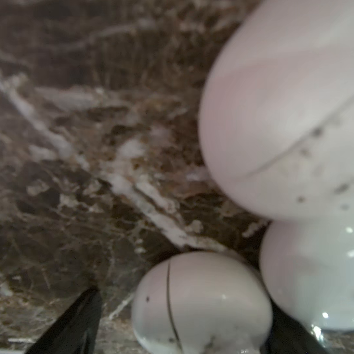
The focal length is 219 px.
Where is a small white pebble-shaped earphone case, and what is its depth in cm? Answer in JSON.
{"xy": [201, 305], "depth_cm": 6.4}
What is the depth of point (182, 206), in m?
0.068
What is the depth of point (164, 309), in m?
0.065
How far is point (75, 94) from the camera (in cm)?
5.1
